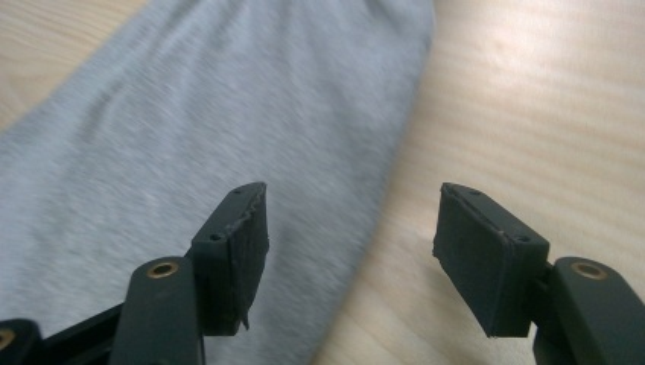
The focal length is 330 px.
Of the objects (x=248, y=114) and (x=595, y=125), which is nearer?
(x=595, y=125)

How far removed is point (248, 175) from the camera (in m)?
0.158

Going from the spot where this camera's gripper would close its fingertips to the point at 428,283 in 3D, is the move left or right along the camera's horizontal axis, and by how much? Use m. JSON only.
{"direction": "right", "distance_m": 0.029}

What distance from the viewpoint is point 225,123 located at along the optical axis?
0.585 ft

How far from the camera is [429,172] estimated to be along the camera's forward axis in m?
0.140

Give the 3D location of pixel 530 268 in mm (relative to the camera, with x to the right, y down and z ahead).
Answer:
(42, 18, 67)

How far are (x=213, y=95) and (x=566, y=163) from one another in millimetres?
177

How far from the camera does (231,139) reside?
17.2 centimetres

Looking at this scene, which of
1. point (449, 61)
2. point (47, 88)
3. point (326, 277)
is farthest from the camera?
point (47, 88)

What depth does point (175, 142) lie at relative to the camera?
0.179 meters

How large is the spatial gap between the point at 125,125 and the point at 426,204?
6.83 inches

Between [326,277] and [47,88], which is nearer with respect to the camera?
[326,277]

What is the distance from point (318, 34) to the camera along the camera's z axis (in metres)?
0.197

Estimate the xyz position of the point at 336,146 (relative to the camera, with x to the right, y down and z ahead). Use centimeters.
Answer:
(0.7, -1.7, 15.6)

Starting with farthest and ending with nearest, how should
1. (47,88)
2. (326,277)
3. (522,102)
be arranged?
(47,88) → (522,102) → (326,277)

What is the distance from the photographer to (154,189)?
6.51 inches

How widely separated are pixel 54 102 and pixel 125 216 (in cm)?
12.0

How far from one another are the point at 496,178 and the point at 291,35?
14.4 cm

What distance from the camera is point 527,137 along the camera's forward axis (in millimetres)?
139

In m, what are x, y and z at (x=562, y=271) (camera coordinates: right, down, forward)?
(0.046, 0.017, 0.063)

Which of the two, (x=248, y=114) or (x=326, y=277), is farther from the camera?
(x=248, y=114)

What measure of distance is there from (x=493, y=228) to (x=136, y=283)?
0.240 ft

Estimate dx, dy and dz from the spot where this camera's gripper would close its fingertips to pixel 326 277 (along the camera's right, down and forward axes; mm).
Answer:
(-7, 30, 14)

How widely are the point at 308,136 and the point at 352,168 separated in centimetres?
3.0

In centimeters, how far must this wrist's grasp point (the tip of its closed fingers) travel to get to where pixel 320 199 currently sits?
3.3

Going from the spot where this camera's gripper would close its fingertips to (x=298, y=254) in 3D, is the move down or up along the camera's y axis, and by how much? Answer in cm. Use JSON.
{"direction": "down", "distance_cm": 2.3}

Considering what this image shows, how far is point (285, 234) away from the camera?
0.139 meters
